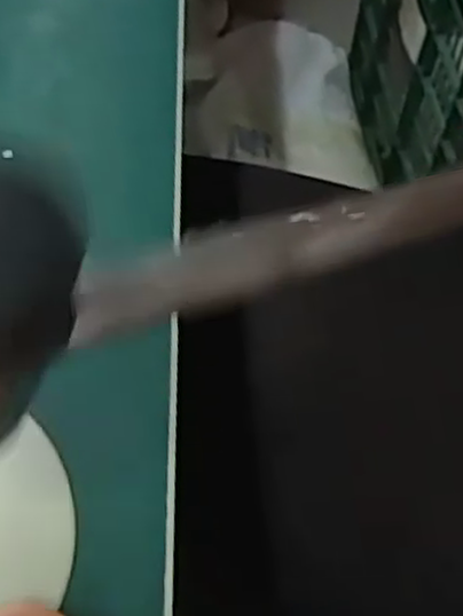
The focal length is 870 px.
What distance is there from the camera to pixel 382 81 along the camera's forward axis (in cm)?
115.8

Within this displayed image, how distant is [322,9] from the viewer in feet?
4.736

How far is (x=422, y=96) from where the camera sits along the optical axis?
995mm

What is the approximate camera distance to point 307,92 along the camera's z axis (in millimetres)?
1137

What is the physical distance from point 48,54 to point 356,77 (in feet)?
3.465

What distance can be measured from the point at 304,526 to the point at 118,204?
21.9 centimetres

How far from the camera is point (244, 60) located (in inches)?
44.37

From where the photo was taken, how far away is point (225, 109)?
42.03 inches

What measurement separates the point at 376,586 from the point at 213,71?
81.6 centimetres

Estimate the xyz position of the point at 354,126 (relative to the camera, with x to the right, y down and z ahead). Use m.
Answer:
(0.156, -0.233, 1.117)

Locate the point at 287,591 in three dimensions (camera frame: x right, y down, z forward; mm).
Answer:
(28, 148, 473)

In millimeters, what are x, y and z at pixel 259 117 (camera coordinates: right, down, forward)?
(36, -248, 1125)

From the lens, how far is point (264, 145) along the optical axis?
102.6cm

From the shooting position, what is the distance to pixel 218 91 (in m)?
1.108

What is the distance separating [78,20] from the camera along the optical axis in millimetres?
313
